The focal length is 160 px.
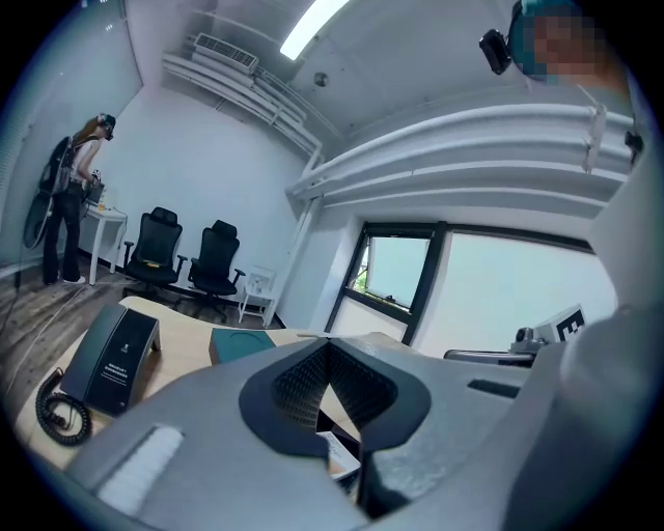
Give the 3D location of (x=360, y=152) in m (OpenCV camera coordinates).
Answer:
(0.237, -0.892, 1.101)

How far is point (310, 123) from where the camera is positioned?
6.828 ft

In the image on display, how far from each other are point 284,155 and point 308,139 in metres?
0.503

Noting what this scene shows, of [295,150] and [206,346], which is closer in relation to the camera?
[206,346]

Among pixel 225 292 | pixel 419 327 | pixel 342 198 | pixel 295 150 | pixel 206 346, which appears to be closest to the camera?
pixel 206 346

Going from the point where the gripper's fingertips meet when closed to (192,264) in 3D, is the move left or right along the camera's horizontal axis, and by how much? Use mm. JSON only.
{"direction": "left", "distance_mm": 1538}

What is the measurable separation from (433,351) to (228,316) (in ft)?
7.578

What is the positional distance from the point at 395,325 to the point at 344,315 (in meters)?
0.645

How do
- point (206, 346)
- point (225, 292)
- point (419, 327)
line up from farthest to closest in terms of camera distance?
point (225, 292)
point (419, 327)
point (206, 346)

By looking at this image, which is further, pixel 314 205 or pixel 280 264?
pixel 280 264

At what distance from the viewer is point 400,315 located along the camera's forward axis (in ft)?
4.276

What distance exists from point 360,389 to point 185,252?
2481 millimetres

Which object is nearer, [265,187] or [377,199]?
[377,199]

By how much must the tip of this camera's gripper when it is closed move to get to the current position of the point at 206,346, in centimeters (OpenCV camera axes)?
(-33.3, 16.6, 20.7)

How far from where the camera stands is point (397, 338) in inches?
50.51

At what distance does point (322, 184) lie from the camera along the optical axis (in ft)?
5.924

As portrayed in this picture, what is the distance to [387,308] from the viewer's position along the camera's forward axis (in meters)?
1.427

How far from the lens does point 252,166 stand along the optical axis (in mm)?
1964

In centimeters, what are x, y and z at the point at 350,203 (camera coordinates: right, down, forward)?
(24.0, -75.5, 190.4)

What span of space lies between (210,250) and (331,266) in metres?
1.559

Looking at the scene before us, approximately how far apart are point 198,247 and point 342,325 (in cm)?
213.1

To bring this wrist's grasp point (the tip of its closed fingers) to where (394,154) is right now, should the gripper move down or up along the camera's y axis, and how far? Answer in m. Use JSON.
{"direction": "up", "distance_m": 1.031}

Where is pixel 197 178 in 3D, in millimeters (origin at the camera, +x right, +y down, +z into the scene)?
(-1754, -1112, 1538)

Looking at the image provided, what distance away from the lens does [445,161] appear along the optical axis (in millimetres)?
826

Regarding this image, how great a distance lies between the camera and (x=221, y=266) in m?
1.850

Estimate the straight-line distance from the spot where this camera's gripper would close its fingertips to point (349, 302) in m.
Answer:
1.786

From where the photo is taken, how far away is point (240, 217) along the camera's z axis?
6.604 feet
